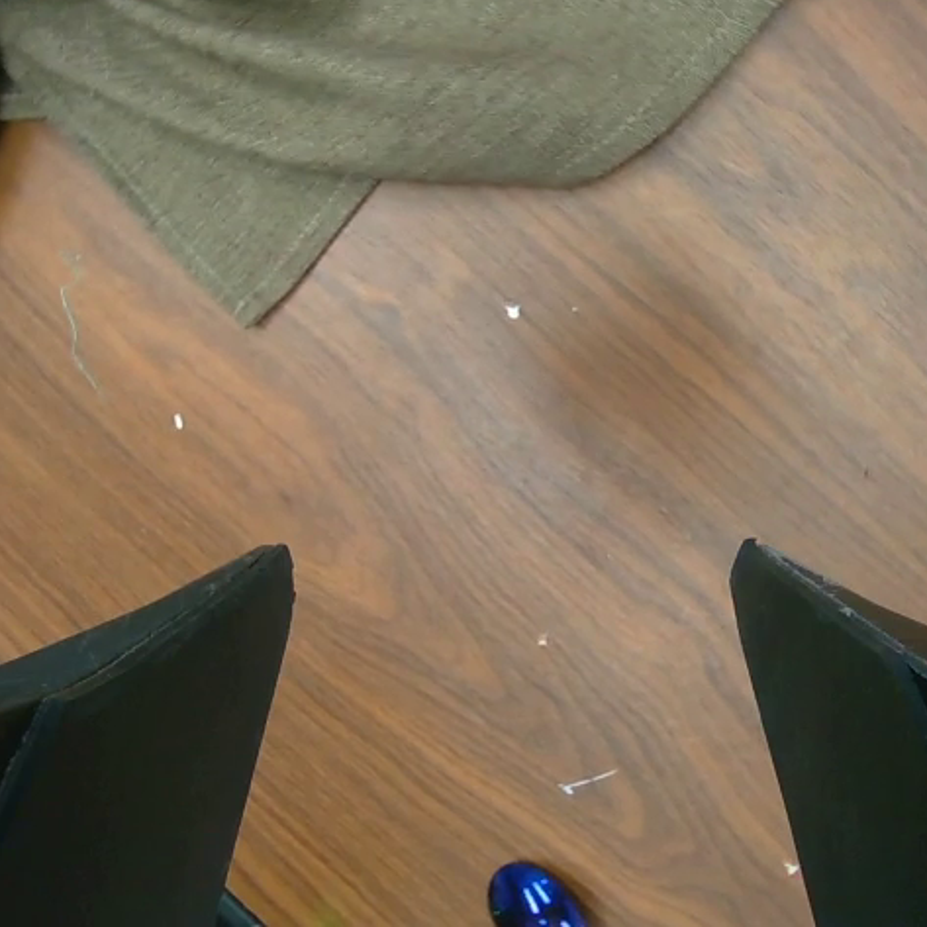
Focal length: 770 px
- Looking at this photo, what's the depth of the glossy blue spoon at (526, 896)? No need to be exact. Answer in a sentence.
- Along the camera's viewing axis, the glossy blue spoon at (526, 896) is 0.31 m out.
- Looking at this photo, what's the depth of the cloth at (247, 112)? No need to be exact. Answer in a sentence.
- Along the camera's viewing axis, the cloth at (247, 112) is 0.25 m out.
- How far is the cloth at (247, 112) displaced sideways from the gripper fingers? No need to be exact. Answer in a sentence.
- Compared with the fingertips, the cloth at (247, 112) sits off to the side by 0.09 m left.
